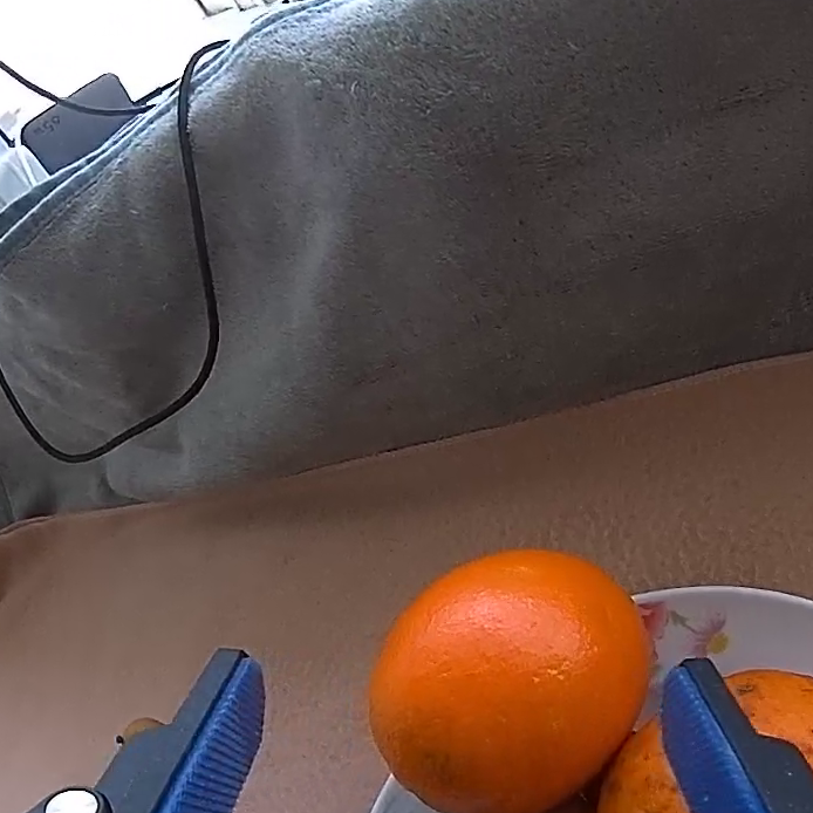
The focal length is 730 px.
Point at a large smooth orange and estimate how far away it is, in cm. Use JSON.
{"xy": [506, 690], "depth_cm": 15.3}
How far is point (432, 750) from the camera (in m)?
0.155
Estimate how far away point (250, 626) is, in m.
0.324
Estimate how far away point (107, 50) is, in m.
0.668
